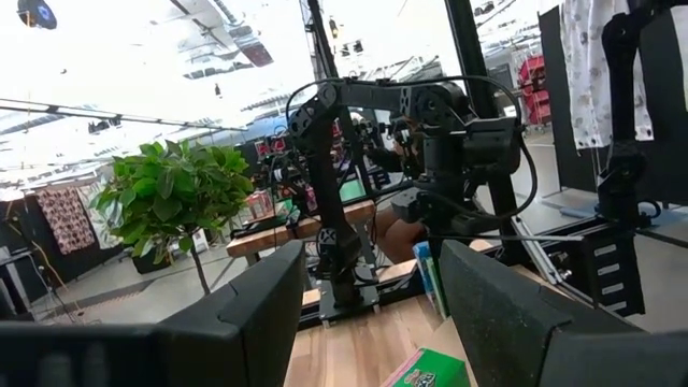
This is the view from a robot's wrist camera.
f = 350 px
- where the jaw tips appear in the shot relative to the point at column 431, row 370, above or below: above
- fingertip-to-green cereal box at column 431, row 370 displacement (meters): right 0.05, down 0.16, forward 0.11
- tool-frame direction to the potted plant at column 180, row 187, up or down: down
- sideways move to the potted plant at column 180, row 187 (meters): left 0.24
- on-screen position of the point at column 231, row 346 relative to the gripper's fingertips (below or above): below
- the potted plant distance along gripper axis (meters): 0.36
